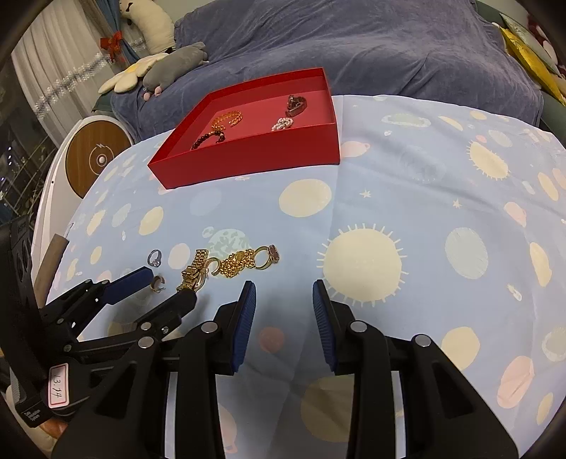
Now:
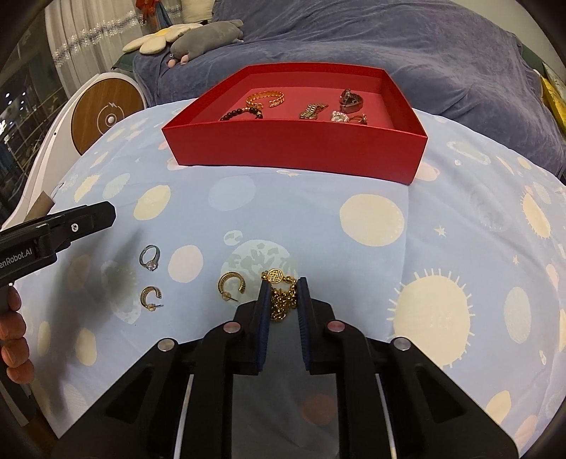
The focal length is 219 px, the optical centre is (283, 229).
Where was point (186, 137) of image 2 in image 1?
[167, 168]
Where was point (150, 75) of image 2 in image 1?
[129, 111]
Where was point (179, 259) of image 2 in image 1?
[174, 254]
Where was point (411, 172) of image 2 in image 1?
[336, 154]
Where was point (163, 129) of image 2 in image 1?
[148, 165]
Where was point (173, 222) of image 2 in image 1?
[168, 231]
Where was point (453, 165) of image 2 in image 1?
[383, 136]
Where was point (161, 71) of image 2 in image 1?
[139, 105]
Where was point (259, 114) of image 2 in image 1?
[222, 135]
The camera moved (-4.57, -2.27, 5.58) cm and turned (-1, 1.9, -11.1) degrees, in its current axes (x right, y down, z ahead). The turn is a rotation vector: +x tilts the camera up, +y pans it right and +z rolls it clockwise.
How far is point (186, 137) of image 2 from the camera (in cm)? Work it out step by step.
In image 1: (167, 168)
Lens distortion: too large to triangulate
Depth ~ 18.0 cm
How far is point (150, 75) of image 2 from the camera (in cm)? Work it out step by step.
In image 1: (129, 111)
Lens distortion: too large to triangulate
Depth ~ 77.5 cm
